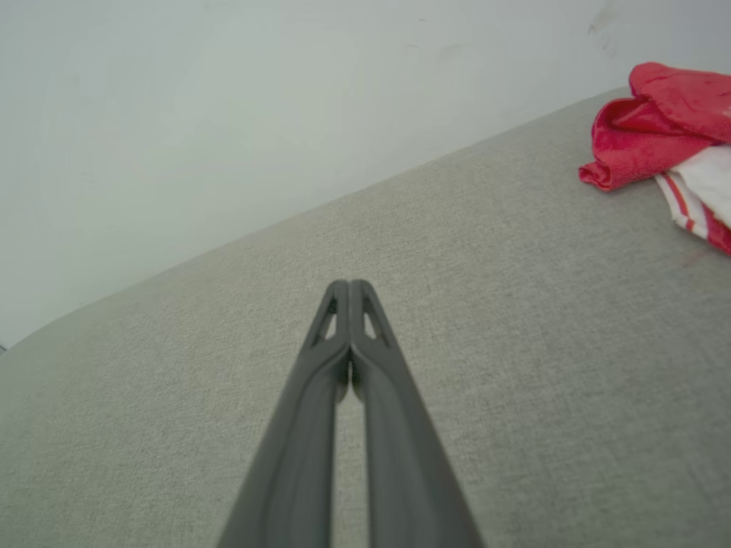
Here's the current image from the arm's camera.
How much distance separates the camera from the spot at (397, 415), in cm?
6.5 cm
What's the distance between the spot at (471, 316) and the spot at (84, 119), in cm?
69.8 cm
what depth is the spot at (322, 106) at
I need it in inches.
22.6 in
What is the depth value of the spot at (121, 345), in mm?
381 mm
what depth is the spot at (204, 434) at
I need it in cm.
24.0 cm
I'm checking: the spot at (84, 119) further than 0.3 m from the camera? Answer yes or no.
yes
